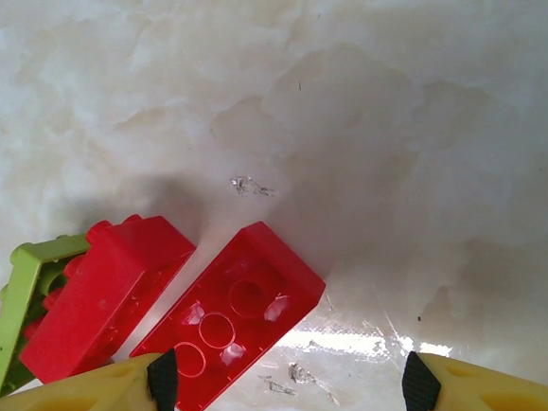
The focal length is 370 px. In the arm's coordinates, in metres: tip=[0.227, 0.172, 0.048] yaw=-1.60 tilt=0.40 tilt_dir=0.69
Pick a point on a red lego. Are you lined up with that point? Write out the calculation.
Red lego: pixel (256, 289)
Where the gripper would land: (319, 313)
Error right in the picture ≈ -0.015 m
Error up in the picture ≈ 0.014 m
Picture right, in the arm's axes = (cos(yaw), sin(yaw)) = (cos(-1.60), sin(-1.60)) = (-0.029, -1.000)
Picture up, in the arm's axes = (-sin(yaw), cos(yaw)) = (1.000, -0.029)
Move = error right × picture right + error up × picture up = -0.015 × (-0.029, -1.000) + 0.014 × (1.000, -0.029) = (0.014, 0.015) m
Goal = tip + move = (0.227, 0.172) + (0.014, 0.015) = (0.241, 0.187) m
Length of the move = √(0.014² + 0.015²) = 0.021 m
Lined up (within 0.02 m)? 0.021 ≥ 0.02, so no
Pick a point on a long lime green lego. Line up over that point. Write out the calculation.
Long lime green lego: pixel (39, 262)
Where the gripper would land: (319, 313)
Error right in the picture ≈ -0.087 m
Error up in the picture ≈ 0.020 m
Picture right, in the arm's axes = (cos(yaw), sin(yaw)) = (cos(-1.60), sin(-1.60)) = (-0.029, -1.000)
Picture up, in the arm's axes = (-sin(yaw), cos(yaw)) = (1.000, -0.029)
Move = error right × picture right + error up × picture up = -0.087 × (-0.029, -1.000) + 0.020 × (1.000, -0.029) = (0.023, 0.086) m
Goal = tip + move = (0.227, 0.172) + (0.023, 0.086) = (0.250, 0.258) m
Length of the move = √(0.023² + 0.086²) = 0.089 m
Already lined up (within 0.02 m)? 0.089 ≥ 0.02, so no
